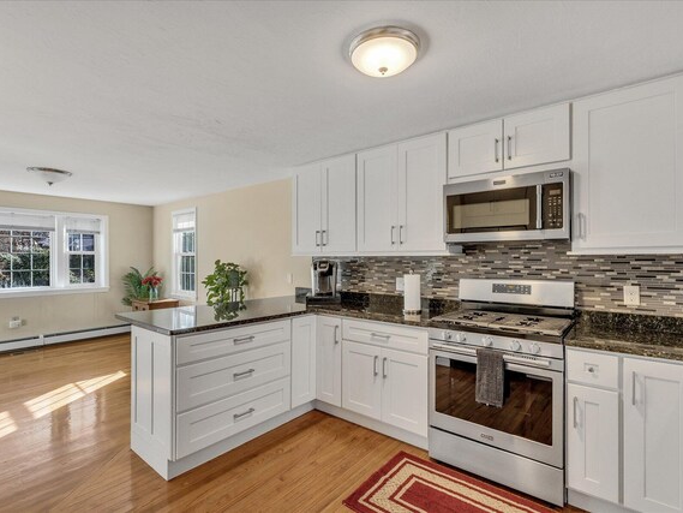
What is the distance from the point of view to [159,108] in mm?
2346

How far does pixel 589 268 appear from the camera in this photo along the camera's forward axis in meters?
2.36

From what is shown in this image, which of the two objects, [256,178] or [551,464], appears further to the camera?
[256,178]

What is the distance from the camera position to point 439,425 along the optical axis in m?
2.36

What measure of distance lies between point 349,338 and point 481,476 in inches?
48.8

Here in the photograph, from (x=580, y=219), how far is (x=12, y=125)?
153 inches

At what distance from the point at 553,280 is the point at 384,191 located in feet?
4.58

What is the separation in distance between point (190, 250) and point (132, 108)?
3.87m

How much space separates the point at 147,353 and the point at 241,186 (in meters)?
2.93

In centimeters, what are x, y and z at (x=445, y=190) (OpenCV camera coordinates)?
(75, -47, 260)

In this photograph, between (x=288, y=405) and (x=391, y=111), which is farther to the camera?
(x=288, y=405)

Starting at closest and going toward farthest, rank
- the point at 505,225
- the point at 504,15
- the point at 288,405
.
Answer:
1. the point at 504,15
2. the point at 505,225
3. the point at 288,405

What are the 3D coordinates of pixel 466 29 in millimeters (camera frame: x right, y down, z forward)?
(532, -966, 1538)

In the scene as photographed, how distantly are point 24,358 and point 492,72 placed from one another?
6205 millimetres

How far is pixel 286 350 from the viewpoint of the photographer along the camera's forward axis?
113 inches

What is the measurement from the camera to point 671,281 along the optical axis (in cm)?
211

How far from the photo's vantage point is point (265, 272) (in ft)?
14.9

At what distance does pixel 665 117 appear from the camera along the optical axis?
75.0 inches

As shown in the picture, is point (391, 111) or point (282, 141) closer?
point (391, 111)

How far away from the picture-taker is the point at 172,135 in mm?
2840

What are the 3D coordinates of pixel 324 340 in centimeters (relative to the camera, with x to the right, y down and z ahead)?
(-14, 71, 304)

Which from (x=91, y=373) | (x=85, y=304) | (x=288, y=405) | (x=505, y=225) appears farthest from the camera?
(x=85, y=304)

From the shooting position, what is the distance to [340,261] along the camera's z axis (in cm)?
369
